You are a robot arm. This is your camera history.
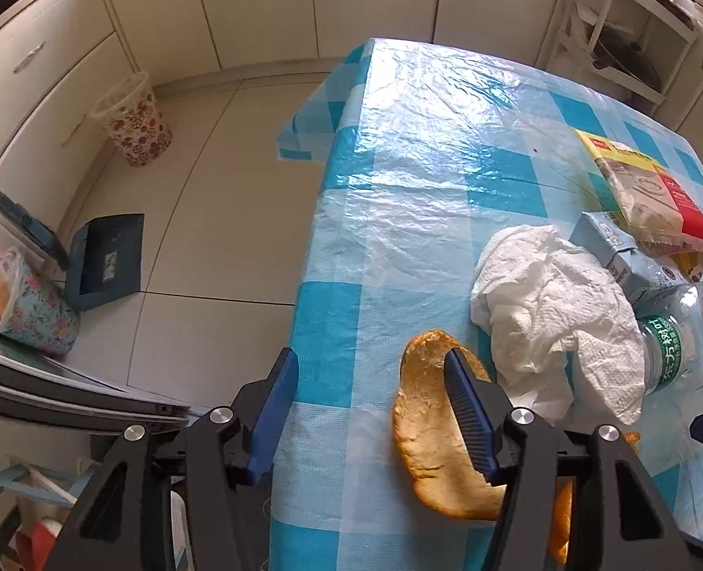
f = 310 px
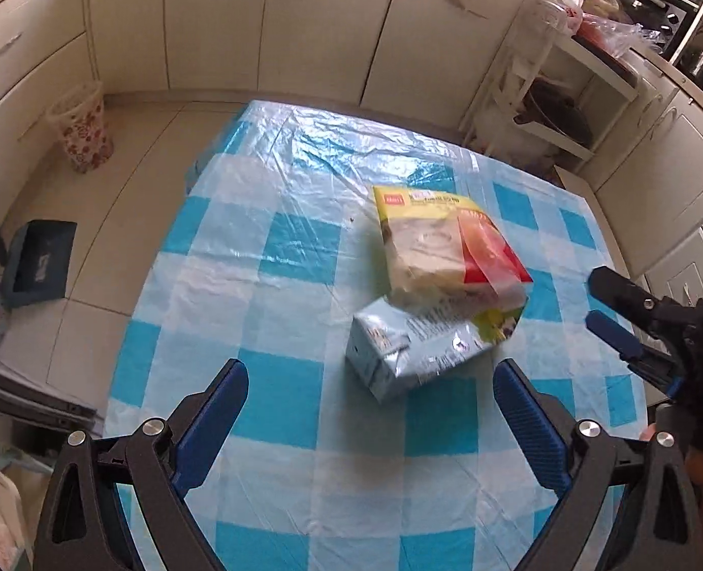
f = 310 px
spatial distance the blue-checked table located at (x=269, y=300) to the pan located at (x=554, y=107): 99.5 cm.
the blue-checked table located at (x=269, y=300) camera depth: 20.5 cm.
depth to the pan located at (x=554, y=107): 69.2 cm.
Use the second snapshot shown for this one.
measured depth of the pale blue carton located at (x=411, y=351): 15.9 cm.
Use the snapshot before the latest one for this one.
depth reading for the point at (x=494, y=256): 13.2 cm.
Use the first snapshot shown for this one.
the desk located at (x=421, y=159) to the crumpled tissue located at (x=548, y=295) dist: 11.1 cm.
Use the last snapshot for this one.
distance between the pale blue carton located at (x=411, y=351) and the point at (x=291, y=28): 99.4 cm.
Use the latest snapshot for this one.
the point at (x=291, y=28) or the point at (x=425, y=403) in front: The point at (x=425, y=403).
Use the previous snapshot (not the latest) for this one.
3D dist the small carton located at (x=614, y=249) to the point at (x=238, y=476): 15.9 cm.
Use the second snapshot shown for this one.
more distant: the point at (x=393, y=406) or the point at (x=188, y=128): The point at (x=188, y=128).
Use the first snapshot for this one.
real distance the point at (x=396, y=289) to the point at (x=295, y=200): 60.4 cm.
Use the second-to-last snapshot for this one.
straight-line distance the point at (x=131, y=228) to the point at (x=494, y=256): 86.8 cm.
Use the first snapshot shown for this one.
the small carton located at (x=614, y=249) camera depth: 9.9 cm.
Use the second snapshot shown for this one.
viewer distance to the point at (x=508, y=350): 22.4 cm.
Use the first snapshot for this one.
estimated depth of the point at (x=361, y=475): 11.1 cm.
